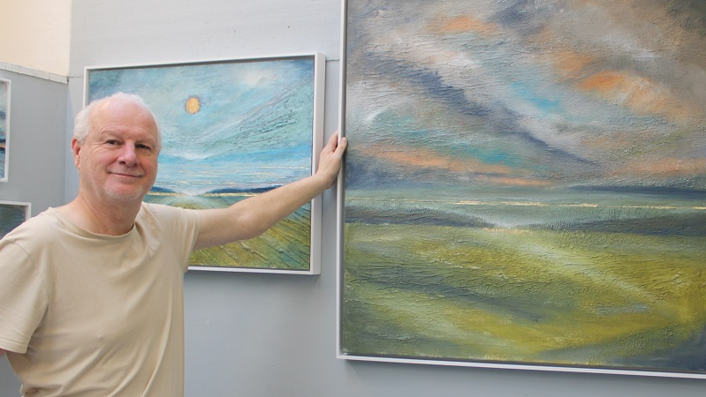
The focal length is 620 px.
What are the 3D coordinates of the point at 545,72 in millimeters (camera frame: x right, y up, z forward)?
(568, 372, 1819)

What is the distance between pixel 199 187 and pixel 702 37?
64.0 inches

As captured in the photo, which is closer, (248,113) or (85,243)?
(85,243)

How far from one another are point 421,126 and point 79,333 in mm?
1098

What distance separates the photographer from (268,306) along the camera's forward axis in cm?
214

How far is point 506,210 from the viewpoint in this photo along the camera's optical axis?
184 centimetres

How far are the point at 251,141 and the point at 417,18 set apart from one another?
0.68 m

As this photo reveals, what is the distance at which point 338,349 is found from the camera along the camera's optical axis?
199 centimetres

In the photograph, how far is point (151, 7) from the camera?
2.32 m

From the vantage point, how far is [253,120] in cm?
211

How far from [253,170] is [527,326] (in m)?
1.01

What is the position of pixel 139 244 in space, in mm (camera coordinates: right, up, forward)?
(-568, -123, 1685)

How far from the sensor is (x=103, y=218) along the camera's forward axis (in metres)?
1.61

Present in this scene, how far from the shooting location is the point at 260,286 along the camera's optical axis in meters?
2.15

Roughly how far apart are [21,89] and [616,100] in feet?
6.72

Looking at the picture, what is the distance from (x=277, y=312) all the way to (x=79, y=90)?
1177 millimetres

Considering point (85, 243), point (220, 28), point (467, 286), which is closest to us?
point (85, 243)

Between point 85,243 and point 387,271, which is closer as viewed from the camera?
point 85,243

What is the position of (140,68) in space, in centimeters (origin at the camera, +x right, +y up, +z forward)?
(-76, 47, 227)

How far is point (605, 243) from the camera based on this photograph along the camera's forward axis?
177 cm

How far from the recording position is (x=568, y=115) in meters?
1.80

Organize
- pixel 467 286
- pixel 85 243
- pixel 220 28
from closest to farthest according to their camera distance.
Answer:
pixel 85 243 → pixel 467 286 → pixel 220 28

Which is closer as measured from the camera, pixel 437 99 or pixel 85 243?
pixel 85 243
